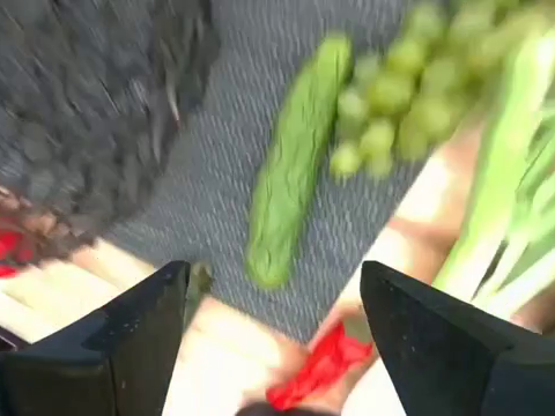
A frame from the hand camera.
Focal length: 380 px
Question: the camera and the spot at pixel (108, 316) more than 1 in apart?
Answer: Yes

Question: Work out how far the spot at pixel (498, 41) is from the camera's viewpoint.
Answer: Around 17.7 cm

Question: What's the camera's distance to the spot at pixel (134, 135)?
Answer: Around 27.2 cm

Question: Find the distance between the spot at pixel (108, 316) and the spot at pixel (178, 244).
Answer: Around 24.6 cm

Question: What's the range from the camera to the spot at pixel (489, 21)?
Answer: Around 18.1 cm

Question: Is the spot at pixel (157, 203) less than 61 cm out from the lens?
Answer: Yes

